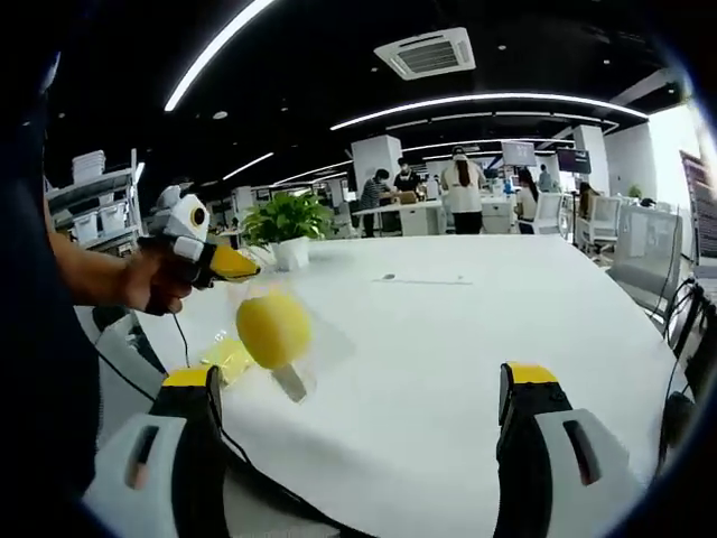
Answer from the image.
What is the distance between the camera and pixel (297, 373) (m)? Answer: Around 0.192 m.
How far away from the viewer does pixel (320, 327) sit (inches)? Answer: Roughly 18.9 in from the viewpoint.
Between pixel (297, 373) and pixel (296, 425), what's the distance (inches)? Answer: Around 4.5 in, point to point.
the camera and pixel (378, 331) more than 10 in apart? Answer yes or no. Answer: yes
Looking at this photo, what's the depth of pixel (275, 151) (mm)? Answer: I'd say 4663 mm.
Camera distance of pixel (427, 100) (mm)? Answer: Somewhere near 3138 mm.
